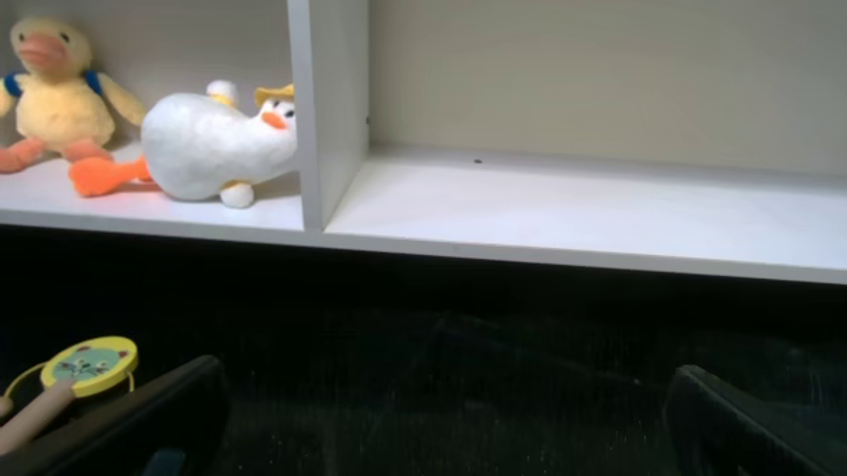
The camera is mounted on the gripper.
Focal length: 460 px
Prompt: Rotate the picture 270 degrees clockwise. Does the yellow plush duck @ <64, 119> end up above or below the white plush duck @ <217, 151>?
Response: Below

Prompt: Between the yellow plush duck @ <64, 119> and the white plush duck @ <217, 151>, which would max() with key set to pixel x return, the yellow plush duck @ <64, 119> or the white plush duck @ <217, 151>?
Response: The white plush duck

